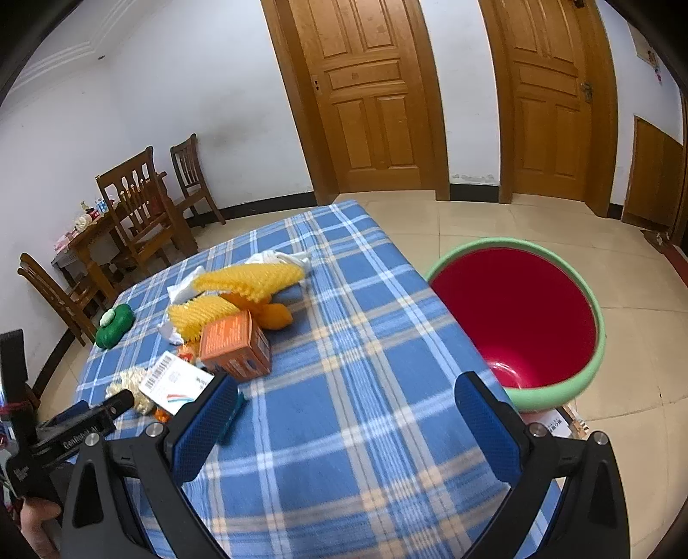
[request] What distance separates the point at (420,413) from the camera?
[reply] 0.16 m, roughly.
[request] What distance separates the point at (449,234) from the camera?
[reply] 1.32 m, roughly.
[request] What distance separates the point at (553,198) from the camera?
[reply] 1.45 m, roughly.
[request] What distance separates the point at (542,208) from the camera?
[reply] 1.36 m, roughly.
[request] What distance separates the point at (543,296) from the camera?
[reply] 0.31 m, roughly.
